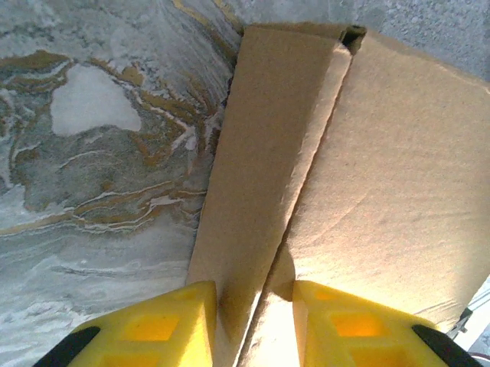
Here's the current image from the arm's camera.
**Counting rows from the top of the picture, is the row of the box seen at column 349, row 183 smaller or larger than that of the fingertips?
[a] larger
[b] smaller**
[b]

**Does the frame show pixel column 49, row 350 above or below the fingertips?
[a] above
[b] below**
[b]

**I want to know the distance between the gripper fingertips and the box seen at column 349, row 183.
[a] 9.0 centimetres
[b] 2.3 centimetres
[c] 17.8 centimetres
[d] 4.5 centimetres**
[d]

